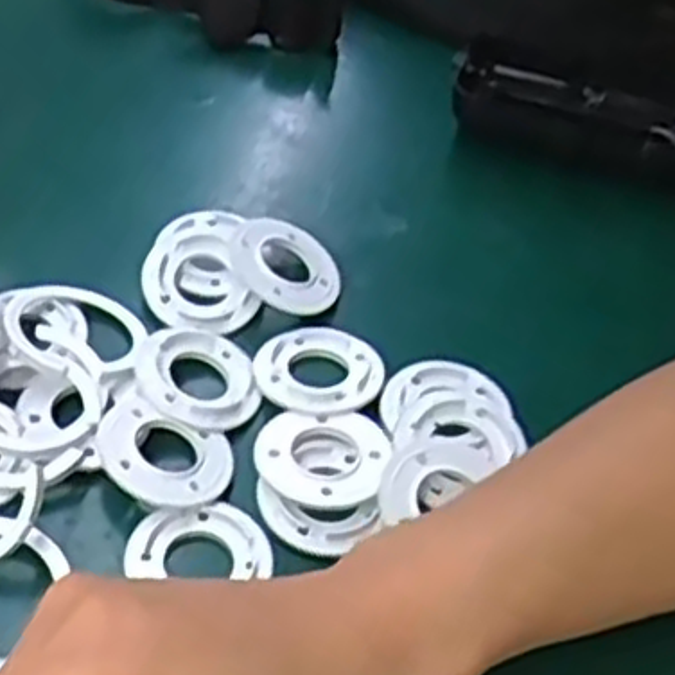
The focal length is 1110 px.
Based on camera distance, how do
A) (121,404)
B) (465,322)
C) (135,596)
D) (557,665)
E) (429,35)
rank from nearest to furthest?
(135,596) < (557,665) < (121,404) < (465,322) < (429,35)

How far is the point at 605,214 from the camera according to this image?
49.0cm

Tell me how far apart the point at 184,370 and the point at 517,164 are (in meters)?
0.187

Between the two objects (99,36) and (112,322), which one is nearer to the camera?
(112,322)

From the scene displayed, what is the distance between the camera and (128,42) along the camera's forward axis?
1.684 ft

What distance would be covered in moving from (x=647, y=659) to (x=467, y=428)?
0.097m

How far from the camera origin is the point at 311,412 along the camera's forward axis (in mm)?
377

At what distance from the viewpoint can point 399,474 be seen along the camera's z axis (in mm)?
356

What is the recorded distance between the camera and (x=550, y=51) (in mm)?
565

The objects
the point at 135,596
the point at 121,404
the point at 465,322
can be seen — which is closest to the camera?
the point at 135,596

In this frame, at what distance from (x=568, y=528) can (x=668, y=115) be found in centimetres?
28.3

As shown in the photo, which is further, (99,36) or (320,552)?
(99,36)

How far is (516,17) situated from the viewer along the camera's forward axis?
55.9 centimetres

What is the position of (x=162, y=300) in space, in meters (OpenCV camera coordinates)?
(-0.065, -0.013, 0.405)

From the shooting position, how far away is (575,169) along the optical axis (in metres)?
0.502

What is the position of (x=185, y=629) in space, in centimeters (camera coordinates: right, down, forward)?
(-3.1, 5.9, 22.1)

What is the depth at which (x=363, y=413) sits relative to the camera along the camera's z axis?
380 mm

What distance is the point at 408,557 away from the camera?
0.277m

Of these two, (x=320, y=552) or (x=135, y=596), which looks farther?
(x=320, y=552)

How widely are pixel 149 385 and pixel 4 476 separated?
0.057 m

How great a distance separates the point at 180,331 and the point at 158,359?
2.3cm

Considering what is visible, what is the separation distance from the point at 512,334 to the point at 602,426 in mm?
148

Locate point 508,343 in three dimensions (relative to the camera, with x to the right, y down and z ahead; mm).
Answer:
(72, 3, 478)
